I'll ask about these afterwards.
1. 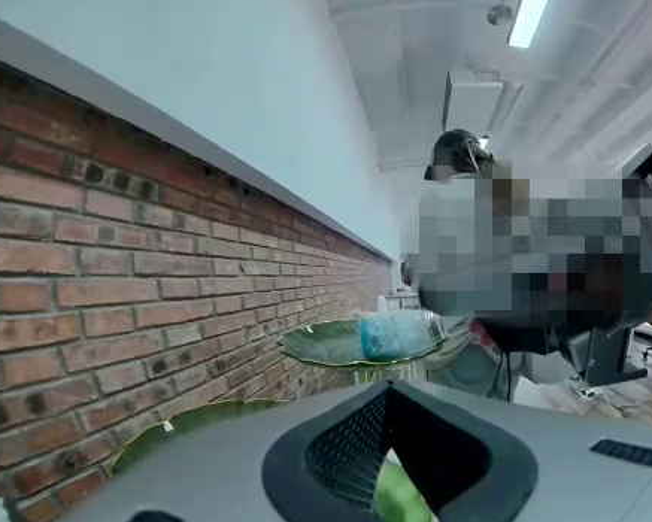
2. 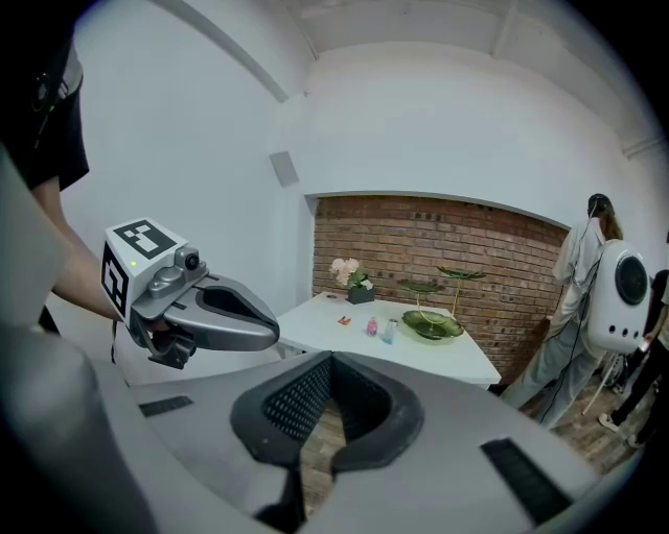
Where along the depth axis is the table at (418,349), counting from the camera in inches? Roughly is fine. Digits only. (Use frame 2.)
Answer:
18
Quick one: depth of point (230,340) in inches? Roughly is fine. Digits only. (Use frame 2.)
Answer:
5
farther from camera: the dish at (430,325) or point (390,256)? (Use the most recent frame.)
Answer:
point (390,256)
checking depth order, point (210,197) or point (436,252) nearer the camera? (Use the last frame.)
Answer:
point (210,197)
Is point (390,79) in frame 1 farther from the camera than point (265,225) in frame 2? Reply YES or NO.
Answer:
YES
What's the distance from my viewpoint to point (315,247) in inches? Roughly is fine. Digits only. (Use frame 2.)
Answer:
47
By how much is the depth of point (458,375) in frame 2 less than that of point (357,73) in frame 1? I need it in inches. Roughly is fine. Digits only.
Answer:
64
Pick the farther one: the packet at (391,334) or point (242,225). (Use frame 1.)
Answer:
point (242,225)
